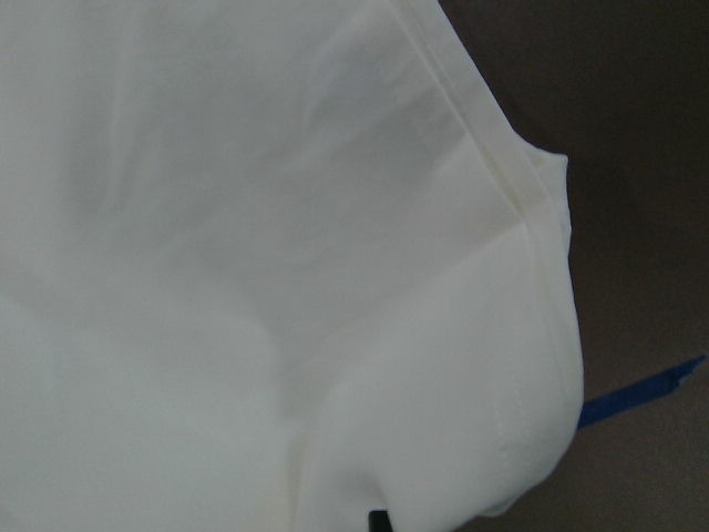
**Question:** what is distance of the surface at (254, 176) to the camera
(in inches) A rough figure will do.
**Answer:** 10 inches.

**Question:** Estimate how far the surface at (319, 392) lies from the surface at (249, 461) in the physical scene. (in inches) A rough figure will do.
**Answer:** 2 inches.

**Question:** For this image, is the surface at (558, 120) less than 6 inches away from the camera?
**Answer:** Nope.

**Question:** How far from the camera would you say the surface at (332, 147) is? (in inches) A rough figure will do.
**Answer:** 9 inches.

